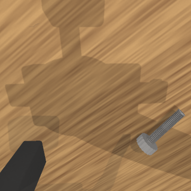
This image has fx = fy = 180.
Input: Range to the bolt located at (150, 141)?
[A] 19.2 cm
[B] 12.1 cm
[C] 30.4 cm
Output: A
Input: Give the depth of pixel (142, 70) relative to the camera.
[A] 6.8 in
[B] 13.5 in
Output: A
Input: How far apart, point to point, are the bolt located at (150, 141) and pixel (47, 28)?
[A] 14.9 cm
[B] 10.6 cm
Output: A
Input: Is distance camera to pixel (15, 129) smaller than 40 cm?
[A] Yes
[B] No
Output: A
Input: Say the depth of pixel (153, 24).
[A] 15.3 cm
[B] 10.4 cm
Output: A
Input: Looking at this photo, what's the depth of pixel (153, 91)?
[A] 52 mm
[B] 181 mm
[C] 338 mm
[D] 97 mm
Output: B
